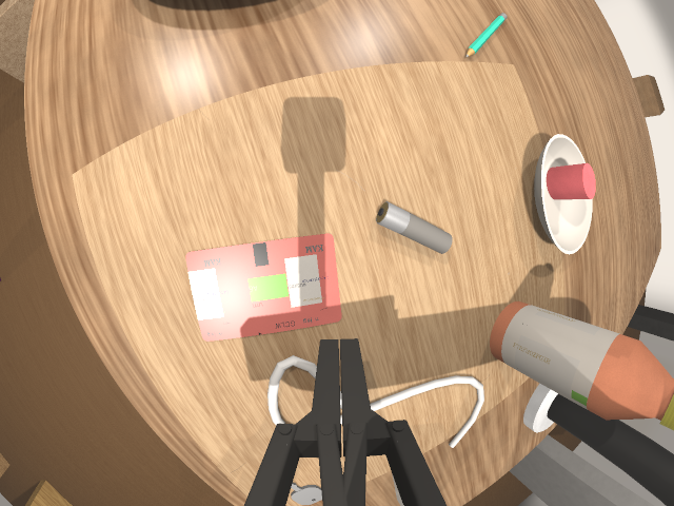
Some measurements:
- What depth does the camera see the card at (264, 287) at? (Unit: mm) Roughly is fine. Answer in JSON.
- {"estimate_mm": 153}
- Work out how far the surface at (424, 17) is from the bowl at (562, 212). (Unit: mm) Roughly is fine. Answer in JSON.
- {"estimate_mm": 223}
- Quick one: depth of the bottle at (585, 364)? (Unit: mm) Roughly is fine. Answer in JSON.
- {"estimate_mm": 114}
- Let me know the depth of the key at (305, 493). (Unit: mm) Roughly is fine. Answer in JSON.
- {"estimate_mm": 175}
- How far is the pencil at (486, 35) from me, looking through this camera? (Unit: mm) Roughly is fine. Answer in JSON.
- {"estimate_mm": 169}
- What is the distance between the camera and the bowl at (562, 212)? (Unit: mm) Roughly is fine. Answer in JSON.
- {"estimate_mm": 212}
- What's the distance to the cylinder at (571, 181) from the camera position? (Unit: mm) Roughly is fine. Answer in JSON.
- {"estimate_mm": 174}
